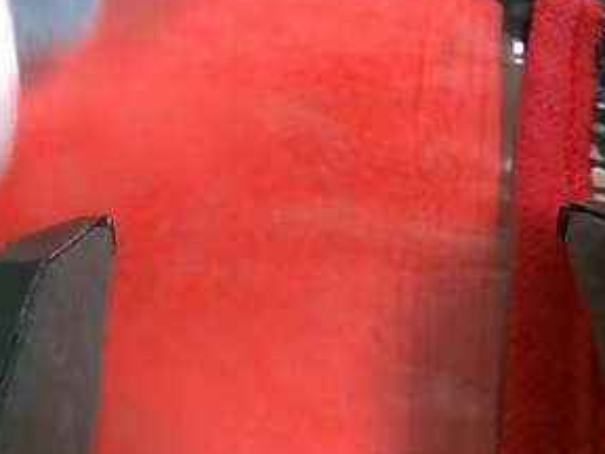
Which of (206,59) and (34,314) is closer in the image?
(34,314)

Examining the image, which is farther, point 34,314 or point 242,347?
point 242,347

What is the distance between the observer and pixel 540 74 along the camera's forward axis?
136mm

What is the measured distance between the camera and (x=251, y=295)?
110 millimetres

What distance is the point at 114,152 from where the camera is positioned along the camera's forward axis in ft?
0.397

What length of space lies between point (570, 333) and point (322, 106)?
4.8 cm

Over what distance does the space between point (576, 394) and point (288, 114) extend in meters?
0.056

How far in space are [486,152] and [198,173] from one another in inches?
1.71

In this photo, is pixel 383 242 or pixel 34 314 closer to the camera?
pixel 34 314

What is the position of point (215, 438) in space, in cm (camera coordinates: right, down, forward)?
(-1.0, 2.4, 9.9)

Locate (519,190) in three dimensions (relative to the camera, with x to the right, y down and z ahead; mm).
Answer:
(32, -6, 124)

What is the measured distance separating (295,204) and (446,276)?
2.3cm

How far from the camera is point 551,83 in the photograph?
13.6 cm

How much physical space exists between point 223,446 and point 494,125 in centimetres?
6.4

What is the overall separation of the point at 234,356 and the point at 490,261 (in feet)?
0.126

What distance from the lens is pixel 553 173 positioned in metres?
0.127

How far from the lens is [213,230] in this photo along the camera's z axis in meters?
0.115

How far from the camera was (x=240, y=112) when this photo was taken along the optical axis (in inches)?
4.98

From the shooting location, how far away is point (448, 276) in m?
0.115

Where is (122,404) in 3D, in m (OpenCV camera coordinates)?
(-0.021, 0.021, 0.098)

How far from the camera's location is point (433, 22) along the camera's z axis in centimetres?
13.8
